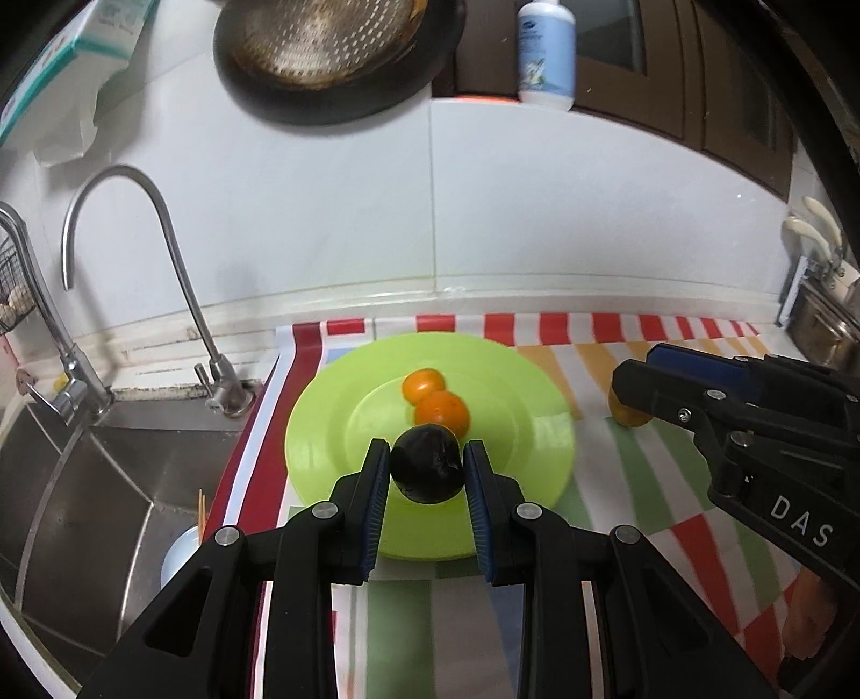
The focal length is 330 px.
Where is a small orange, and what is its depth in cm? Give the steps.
Position in the image: (443, 408)
Endpoints: (419, 403), (470, 420)
Size in the image = √((470 - 419)² + (420 - 403)²) = 54 px
Actual size ≈ 3.8 cm
Distance = focal length × actual size / size in the image = 330 × 3.8 / 54 = 23.2 cm
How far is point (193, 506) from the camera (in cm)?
21.8
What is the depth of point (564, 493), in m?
0.205
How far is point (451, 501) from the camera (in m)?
0.201
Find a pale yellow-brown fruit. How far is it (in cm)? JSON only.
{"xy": [625, 416], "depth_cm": 23.8}
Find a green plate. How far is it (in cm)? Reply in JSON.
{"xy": [353, 401], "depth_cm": 27.4}
